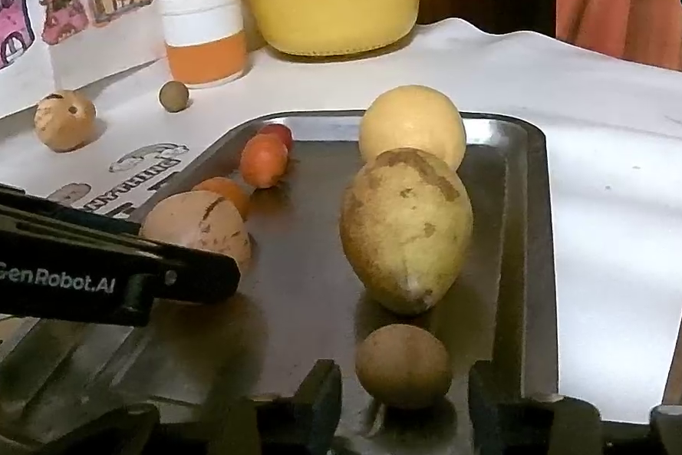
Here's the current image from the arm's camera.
Suppose the small round brown fruit at pixel (63, 121) and the small olive-green round fruit at pixel (400, 360) switched positions. On which side of the small round brown fruit at pixel (63, 121) would the small olive-green round fruit at pixel (400, 360) then be, right or left?
Left.

If the two objects were slid sideways until they lined up along the camera's line of sight, which would block the other from view, the small round brown fruit at pixel (63, 121) or the small olive-green round fruit at pixel (400, 360)?
The small olive-green round fruit.

Suppose the gripper picks items starting from the bottom of the frame and working up. Which of the small round brown fruit at pixel (63, 121) or the small olive-green round fruit at pixel (400, 360) does it pick first?
The small olive-green round fruit.

In the camera image, which way should you move to go from the small olive-green round fruit at pixel (400, 360) toward the small round brown fruit at pixel (63, 121), right or left?
Left.

